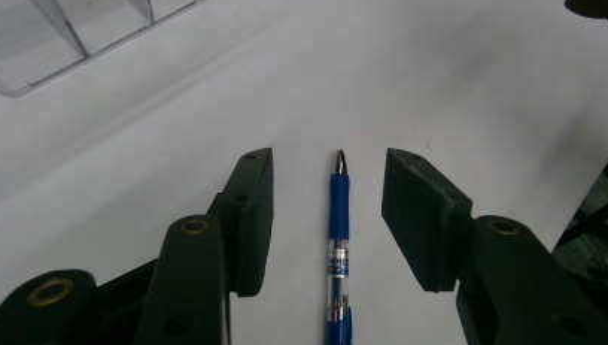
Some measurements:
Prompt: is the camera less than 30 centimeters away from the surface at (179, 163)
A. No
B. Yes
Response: B

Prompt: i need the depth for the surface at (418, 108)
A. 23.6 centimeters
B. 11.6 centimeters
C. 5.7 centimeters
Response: A

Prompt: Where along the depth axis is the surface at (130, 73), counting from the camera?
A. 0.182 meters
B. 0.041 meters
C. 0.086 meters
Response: A

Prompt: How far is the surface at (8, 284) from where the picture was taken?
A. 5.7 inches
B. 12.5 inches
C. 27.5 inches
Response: A

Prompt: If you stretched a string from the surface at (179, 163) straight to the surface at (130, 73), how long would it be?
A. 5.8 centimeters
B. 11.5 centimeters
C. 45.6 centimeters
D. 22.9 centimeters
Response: A

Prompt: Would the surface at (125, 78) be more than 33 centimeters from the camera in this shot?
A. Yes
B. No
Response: B

